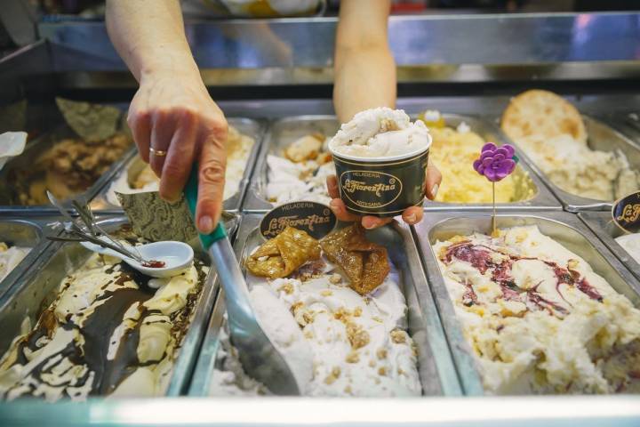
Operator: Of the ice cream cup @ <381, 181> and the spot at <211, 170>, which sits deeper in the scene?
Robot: the ice cream cup @ <381, 181>
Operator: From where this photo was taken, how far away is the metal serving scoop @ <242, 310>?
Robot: about 46.9 centimetres
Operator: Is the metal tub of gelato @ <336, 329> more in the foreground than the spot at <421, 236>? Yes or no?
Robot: yes
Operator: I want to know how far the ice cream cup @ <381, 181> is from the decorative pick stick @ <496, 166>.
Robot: about 12.9 centimetres
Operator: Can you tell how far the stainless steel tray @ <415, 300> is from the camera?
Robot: about 53.8 centimetres
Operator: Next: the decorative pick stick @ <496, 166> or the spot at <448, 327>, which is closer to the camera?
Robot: the spot at <448, 327>
